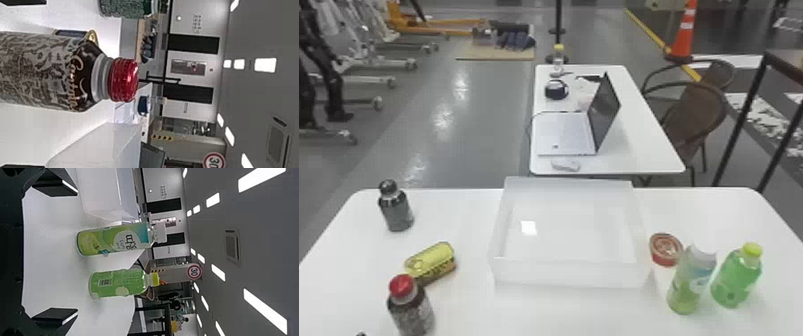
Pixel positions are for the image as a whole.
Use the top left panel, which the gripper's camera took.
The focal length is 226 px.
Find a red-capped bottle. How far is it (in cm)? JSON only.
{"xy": [36, 72], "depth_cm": 16.9}
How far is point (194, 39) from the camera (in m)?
9.71
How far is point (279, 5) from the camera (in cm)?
456.8
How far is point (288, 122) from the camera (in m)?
3.66
